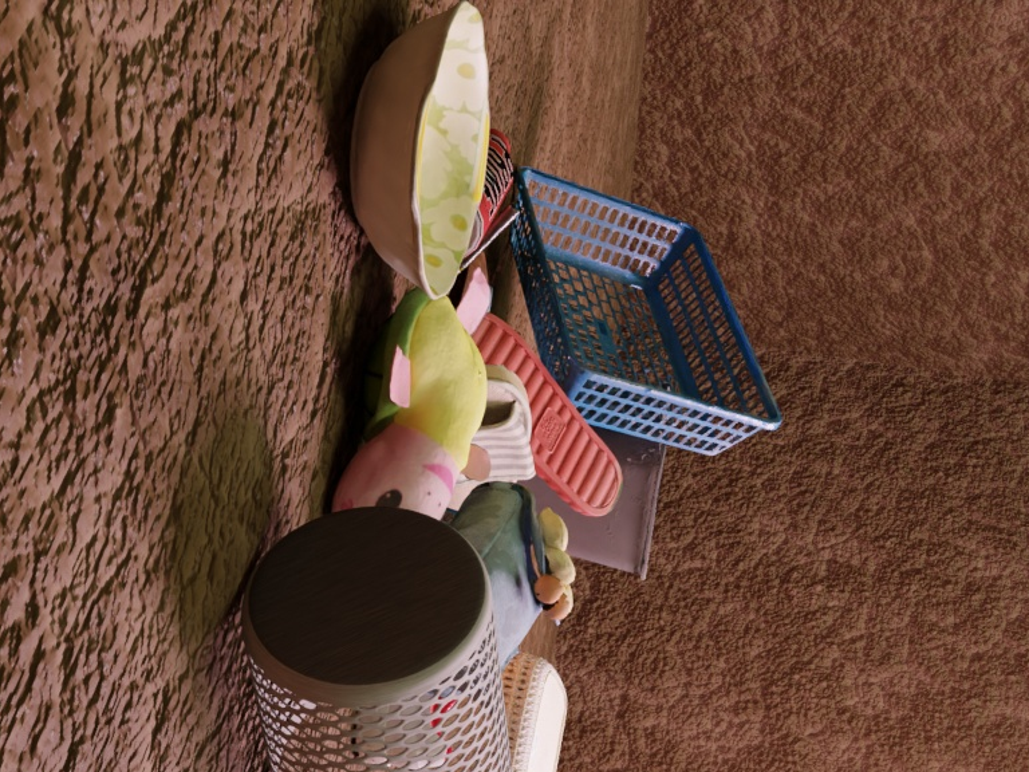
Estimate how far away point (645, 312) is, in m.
1.320
